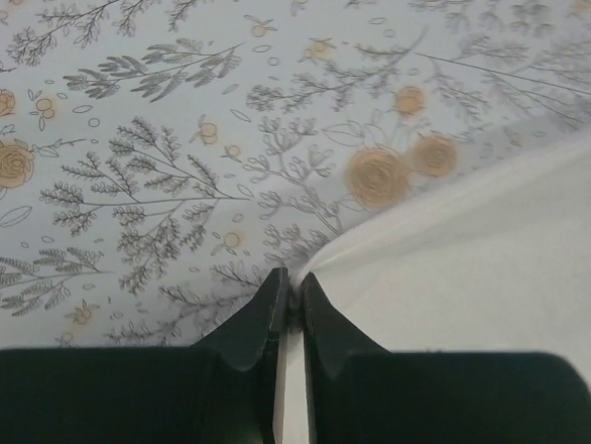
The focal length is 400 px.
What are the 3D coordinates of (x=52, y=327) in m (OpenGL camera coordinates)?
(-0.138, -0.060, -0.222)

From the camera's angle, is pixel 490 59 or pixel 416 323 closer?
pixel 416 323

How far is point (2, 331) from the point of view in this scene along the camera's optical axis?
22.0 centimetres

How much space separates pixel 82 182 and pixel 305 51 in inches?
6.30

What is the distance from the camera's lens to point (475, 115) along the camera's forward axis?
25.7 centimetres

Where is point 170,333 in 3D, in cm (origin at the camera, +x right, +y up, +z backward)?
(-7.2, -6.4, -22.6)

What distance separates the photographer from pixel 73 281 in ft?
0.744

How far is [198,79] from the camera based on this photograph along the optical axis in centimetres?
24.9

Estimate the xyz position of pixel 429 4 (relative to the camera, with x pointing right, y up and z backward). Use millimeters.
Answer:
(90, 146, -267)

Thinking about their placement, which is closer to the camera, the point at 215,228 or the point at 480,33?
the point at 215,228

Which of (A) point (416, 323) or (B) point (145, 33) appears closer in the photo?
(A) point (416, 323)

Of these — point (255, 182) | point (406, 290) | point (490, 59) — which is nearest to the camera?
point (406, 290)

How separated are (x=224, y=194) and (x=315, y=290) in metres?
0.134

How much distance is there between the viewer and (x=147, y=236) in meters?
0.233

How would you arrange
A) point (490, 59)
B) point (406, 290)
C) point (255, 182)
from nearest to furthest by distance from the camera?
point (406, 290) < point (255, 182) < point (490, 59)

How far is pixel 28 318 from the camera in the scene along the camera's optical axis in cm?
22.2

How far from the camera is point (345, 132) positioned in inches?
9.84

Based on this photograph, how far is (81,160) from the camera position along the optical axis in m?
0.237

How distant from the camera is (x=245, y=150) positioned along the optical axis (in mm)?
244

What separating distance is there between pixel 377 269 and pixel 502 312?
82mm

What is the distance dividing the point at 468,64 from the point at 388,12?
63 millimetres

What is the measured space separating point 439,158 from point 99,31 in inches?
9.03

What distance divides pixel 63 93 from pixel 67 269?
10.8cm
